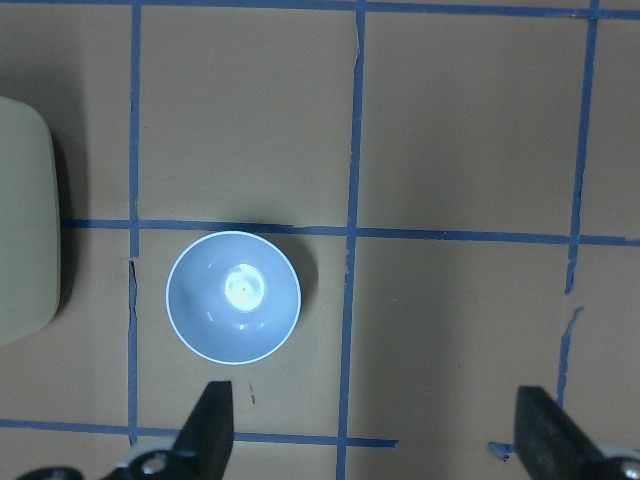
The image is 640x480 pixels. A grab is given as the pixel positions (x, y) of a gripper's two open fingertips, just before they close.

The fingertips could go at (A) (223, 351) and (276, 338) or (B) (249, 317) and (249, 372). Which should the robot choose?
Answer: B

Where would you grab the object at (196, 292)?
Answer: [[232, 313], [233, 368]]

